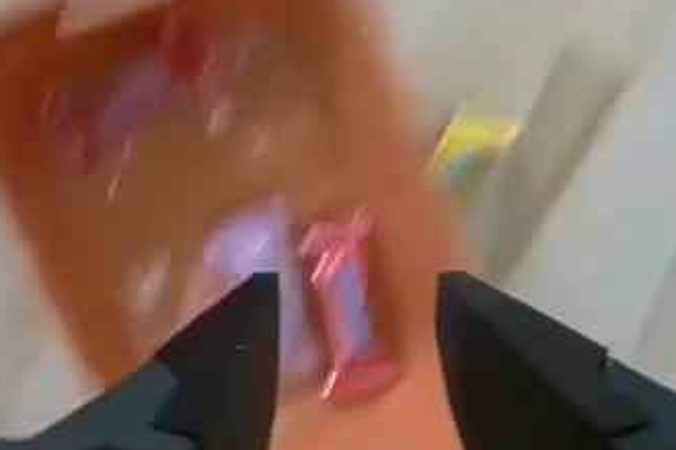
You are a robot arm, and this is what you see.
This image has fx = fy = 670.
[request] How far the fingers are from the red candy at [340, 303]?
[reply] About 0.128 m.
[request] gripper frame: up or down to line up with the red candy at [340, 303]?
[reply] Down.
